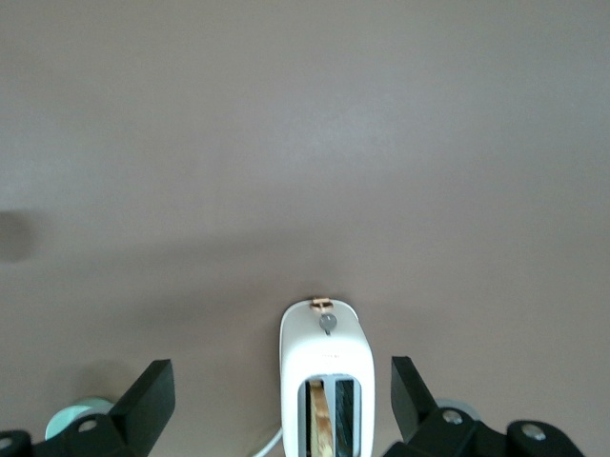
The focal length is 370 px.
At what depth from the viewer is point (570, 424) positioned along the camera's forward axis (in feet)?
2.327

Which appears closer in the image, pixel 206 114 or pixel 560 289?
pixel 206 114

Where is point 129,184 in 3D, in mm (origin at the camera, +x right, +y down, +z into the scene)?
(-295, -76, 607)

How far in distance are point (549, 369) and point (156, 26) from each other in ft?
2.995

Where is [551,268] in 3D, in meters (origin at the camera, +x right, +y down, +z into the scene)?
(0.439, 0.070, 0.659)

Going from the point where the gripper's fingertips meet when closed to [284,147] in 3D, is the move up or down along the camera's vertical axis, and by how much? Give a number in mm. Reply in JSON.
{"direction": "up", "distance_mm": 196}

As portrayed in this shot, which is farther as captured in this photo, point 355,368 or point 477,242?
point 477,242

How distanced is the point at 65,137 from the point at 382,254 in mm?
559

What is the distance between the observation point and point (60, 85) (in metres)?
0.578

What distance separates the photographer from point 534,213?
642 millimetres

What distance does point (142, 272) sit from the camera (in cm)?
63.1

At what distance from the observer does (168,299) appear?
64.0cm

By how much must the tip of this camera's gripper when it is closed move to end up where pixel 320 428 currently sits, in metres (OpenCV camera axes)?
(0.029, 0.210, 0.332)

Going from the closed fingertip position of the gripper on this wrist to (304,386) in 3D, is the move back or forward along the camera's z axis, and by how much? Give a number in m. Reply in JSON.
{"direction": "forward", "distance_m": 0.359}

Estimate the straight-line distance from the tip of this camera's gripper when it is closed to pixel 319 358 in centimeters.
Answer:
36.0

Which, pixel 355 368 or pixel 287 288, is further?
pixel 287 288

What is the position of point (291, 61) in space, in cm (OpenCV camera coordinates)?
(-2.6, -27.0, 58.8)

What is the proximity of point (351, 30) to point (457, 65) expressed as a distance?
18.3 centimetres

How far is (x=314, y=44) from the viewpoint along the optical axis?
1.921ft

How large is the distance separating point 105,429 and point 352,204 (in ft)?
1.805

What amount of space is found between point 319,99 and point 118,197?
0.370m

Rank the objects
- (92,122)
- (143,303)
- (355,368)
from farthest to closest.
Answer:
(143,303) → (92,122) → (355,368)

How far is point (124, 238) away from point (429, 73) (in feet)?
1.890

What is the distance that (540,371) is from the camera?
0.689m

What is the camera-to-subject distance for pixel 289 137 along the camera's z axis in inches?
23.85

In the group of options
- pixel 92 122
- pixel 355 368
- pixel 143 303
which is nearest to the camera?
pixel 355 368

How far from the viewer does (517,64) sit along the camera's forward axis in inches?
23.65
